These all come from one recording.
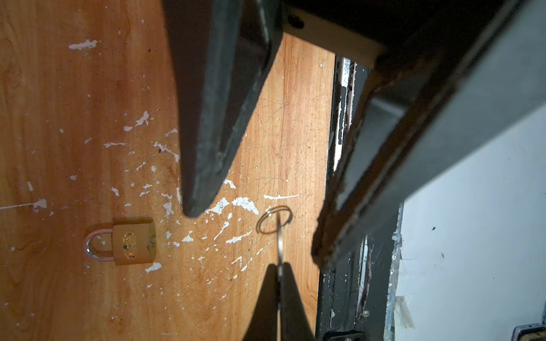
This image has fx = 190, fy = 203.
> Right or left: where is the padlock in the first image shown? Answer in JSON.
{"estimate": "left"}
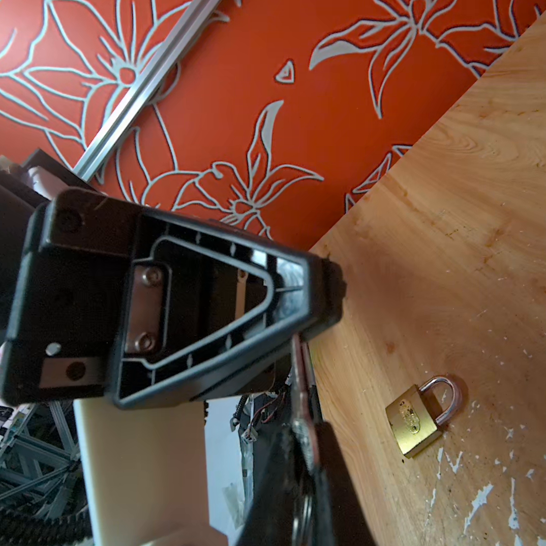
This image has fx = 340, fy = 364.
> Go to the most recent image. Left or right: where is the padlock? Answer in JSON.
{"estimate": "right"}
